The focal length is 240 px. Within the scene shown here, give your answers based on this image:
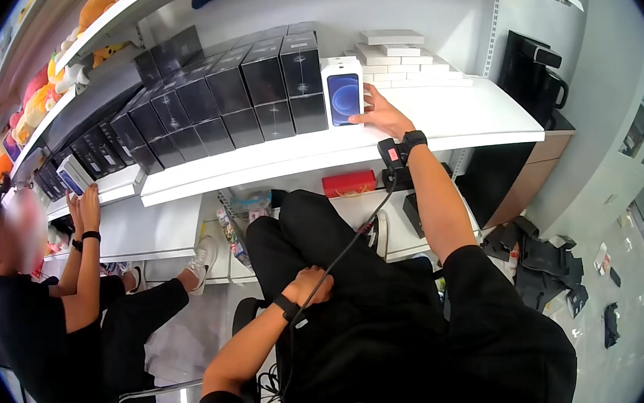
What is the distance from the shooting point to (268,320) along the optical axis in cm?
38.0

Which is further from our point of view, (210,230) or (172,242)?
(210,230)

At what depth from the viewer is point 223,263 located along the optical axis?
1.060m

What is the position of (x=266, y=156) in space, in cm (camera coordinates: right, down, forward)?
(-11.7, -9.5, 49.7)

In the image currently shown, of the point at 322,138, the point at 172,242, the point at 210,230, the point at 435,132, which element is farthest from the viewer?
the point at 210,230

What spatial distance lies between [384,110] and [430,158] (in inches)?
6.28

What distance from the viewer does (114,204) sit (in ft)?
2.837

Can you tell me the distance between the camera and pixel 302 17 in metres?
0.917

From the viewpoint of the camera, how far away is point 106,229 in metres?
0.815

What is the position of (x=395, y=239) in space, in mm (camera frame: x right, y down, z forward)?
(336, 175, 1052)

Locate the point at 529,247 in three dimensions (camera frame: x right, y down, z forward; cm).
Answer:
(121.0, 26.8, 99.7)

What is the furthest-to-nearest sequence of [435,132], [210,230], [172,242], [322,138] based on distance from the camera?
[210,230], [172,242], [435,132], [322,138]

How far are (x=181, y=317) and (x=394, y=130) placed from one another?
4.598 feet

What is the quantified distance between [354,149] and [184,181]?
0.388m

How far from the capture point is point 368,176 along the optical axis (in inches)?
44.66

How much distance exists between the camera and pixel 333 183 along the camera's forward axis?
1174 mm

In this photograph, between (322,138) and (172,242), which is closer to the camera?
(322,138)

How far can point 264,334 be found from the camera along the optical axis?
366mm

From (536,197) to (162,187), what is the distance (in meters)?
1.842

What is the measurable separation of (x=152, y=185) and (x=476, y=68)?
1216 millimetres

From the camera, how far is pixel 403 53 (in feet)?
1.854

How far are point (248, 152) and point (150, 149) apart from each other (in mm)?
283
